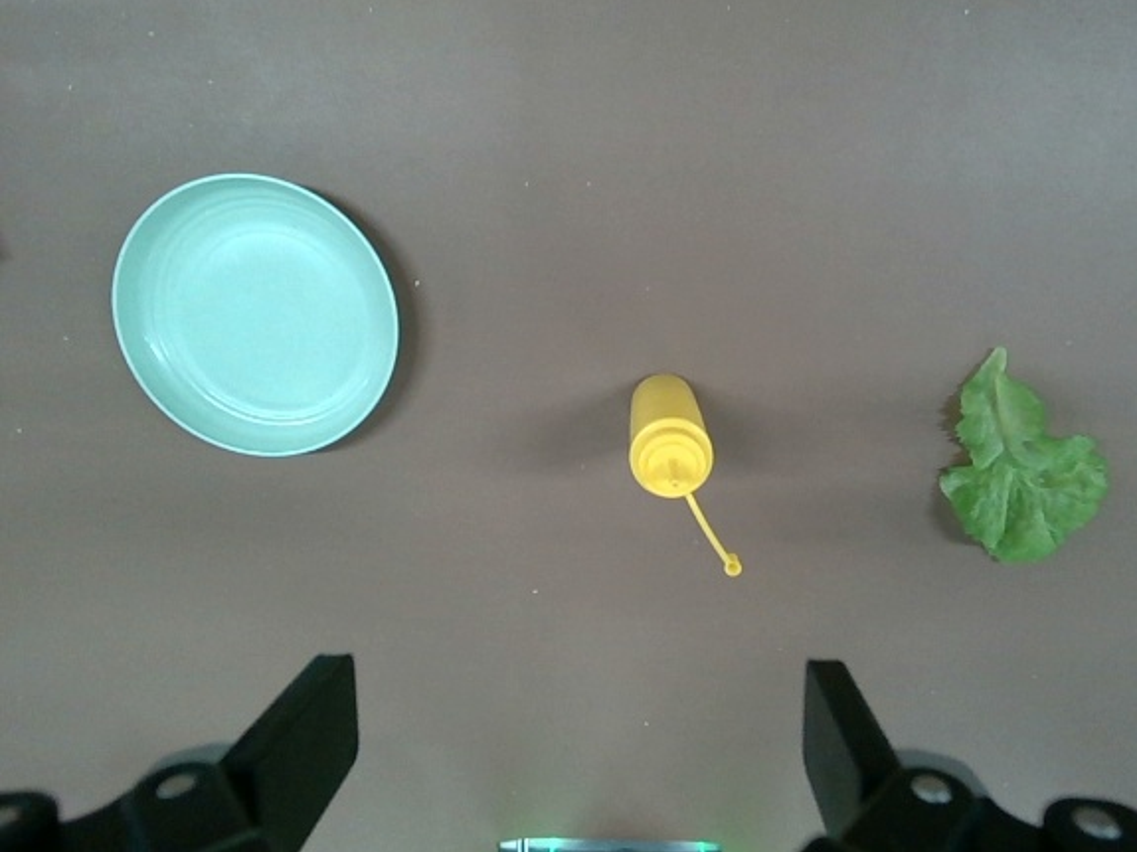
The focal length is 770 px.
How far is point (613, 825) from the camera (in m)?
0.67
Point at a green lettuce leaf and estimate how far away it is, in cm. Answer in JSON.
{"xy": [1031, 485], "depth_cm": 57.3}
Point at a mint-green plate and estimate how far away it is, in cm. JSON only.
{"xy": [258, 321], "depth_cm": 55.1}
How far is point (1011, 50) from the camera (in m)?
0.51
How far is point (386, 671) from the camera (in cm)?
62.7
